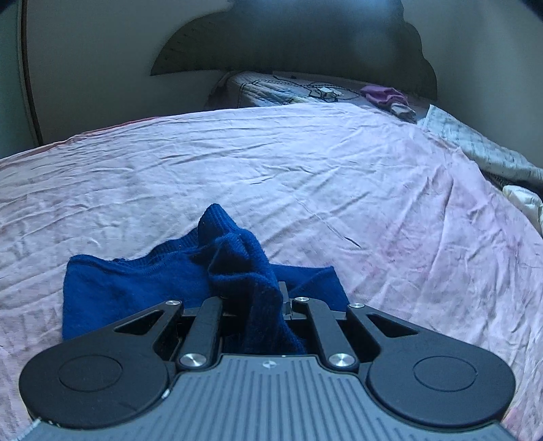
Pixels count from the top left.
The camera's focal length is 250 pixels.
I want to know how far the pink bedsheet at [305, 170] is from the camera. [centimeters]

37.1 centimeters.

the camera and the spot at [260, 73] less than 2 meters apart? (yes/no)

Yes.

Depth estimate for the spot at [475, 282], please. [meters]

0.236 meters.

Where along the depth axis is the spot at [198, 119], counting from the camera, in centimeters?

48.8 centimeters.

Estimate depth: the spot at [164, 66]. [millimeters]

1004 millimeters.

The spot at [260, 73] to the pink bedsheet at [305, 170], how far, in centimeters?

100.7 centimeters.

